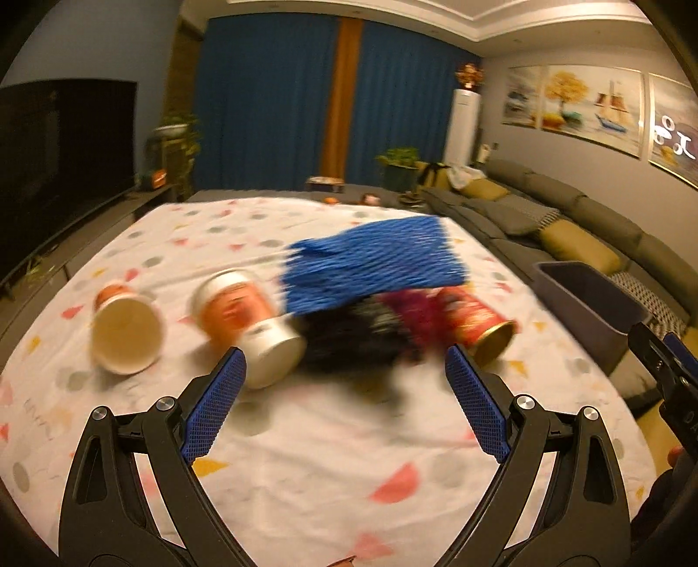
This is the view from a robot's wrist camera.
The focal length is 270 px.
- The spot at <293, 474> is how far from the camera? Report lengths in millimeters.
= 135
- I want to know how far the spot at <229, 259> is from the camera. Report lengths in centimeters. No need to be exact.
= 35
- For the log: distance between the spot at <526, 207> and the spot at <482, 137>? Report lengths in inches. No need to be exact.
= 67
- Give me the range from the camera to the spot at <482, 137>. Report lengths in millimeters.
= 2786
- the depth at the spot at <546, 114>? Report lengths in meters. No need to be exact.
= 1.66
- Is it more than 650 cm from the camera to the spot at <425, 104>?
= no
